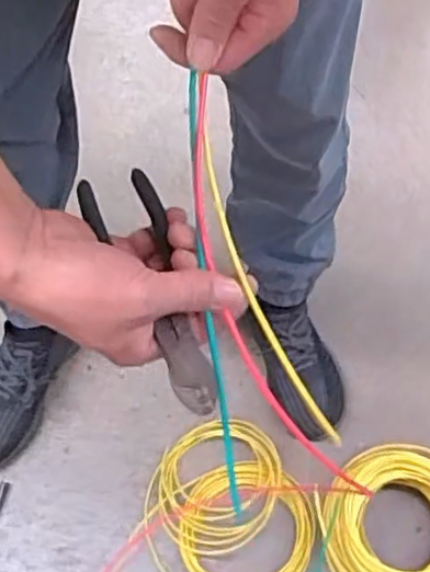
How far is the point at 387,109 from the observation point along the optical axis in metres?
1.312

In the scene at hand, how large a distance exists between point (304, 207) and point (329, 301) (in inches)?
13.46

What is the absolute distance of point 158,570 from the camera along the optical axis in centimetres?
92.9

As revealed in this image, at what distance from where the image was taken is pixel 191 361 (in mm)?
425

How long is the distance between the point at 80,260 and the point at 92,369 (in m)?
0.689

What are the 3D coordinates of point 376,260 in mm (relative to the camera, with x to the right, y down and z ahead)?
(268, -43, 1157)

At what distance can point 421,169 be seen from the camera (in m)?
1.242

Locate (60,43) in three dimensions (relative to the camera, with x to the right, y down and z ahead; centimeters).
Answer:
(-15.0, -24.0, 70.0)

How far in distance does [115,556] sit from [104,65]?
0.901m

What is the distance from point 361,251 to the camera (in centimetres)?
116.2

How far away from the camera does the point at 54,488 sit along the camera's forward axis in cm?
98.7

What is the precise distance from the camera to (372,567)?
34.26 inches

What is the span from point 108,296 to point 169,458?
2.135ft

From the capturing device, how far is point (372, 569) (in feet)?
2.856

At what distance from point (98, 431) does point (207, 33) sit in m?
0.721

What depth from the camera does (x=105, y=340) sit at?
400mm

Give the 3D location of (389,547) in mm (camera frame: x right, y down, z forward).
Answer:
(236, 350, 947)
